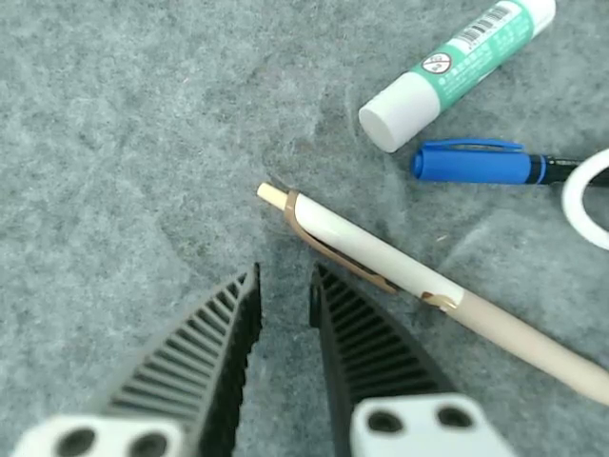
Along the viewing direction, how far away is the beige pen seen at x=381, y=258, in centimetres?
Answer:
15.1 cm
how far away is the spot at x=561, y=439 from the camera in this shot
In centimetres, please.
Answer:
14.7 cm
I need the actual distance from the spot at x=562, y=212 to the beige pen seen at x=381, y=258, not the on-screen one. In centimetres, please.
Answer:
7.5 cm
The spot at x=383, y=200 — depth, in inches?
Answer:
6.5 in
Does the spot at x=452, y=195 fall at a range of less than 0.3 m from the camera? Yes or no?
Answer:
yes
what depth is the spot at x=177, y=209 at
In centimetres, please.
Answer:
16.6 cm
